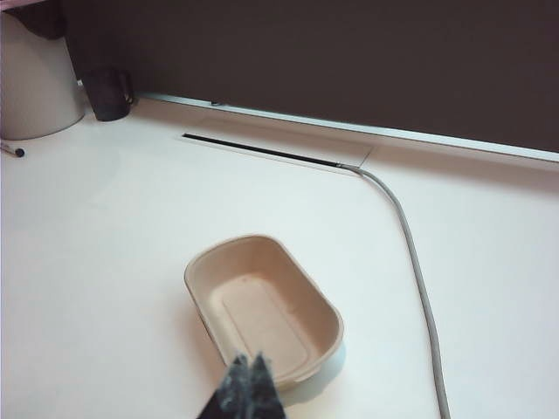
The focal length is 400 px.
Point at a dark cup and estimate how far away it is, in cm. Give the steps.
Pixel: (107, 92)
Edges: (89, 100), (131, 86)
Apparent span = √((131 - 89)² + (100 - 86)²) = 44 px
Physical span ≈ 9.4 cm
Distance from the camera = focal length × physical span / apparent span = 400 × 9.4 / 44 = 85.5 cm
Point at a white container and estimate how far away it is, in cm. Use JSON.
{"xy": [35, 83], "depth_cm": 79.2}
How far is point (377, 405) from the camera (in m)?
0.34
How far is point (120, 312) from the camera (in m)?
0.45
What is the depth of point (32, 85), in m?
0.79
